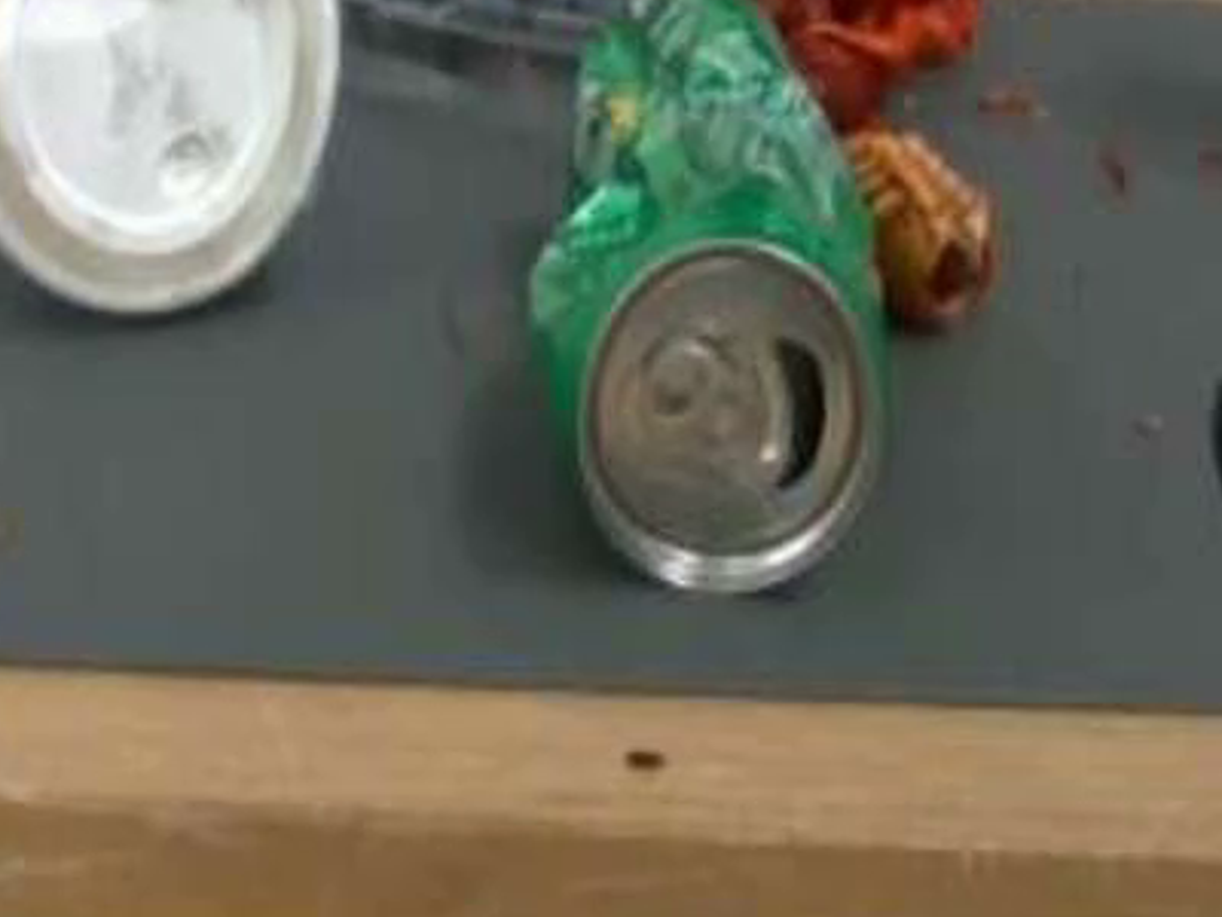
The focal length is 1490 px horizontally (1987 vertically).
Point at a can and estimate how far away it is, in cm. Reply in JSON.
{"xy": [704, 294], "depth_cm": 25.7}
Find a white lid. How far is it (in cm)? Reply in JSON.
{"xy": [132, 41], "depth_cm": 32.5}
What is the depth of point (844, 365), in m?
0.258
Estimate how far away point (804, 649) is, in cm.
26.2
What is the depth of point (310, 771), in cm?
23.5
